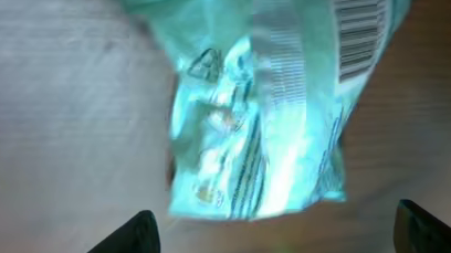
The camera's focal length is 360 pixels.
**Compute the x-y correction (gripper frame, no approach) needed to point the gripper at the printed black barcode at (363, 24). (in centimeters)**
2.7cm to the right, 5.0cm up

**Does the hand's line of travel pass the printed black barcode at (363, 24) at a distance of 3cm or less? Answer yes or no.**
No

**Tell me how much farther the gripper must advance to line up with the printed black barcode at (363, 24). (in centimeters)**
2.9cm

